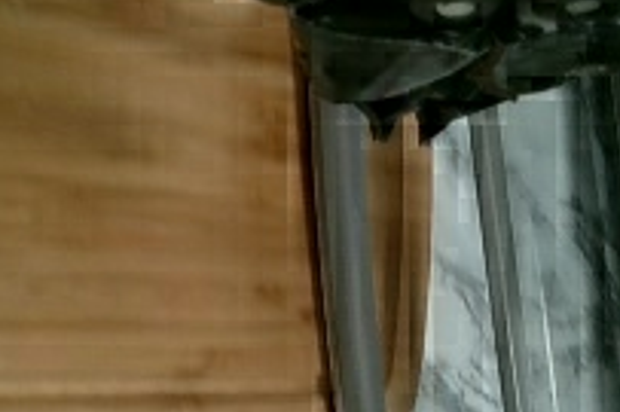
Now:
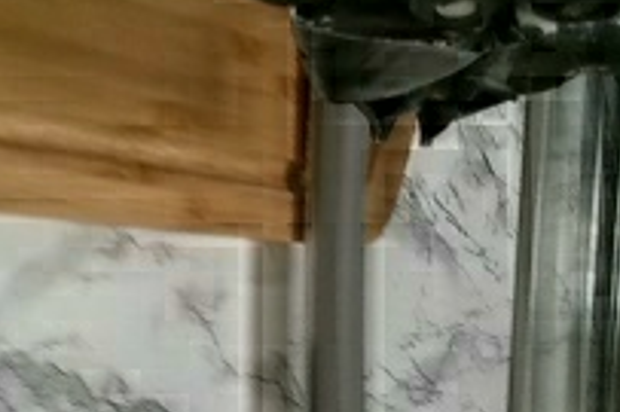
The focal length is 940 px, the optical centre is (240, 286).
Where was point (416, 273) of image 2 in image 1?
out of view
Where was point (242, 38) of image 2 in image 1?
[265, 285]
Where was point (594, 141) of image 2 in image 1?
[604, 302]
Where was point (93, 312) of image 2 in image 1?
out of view
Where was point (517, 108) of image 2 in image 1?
[525, 285]
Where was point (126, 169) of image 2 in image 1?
[184, 403]
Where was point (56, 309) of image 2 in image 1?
out of view
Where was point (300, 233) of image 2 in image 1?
out of view
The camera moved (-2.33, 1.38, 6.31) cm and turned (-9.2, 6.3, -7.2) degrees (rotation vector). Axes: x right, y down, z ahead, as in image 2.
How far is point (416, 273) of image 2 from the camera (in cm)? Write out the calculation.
Same point in image 1: out of view, so can't triangulate
Estimated depth ≈ 33.8 cm
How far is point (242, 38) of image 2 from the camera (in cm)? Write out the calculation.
Same point in image 1: (265, 285)
Lens distortion: small
With the camera's turn undone = (265, 285) rotated by (9.2, -6.3, 7.2) degrees = (171, 129)
Disparity in y = 129 − 38 = 91 px
Pixels from centre = 129 − 286 = -157 px
Depth = (focal length × move down − pixels from centre × move ahead) ÷ disparity = (940 × 1.38 − (-157) × 6.31) ÷ 91 = (1297.2 − (-990.67)) ÷ 91 = 2287.87 ÷ 91 = 25.1 cm
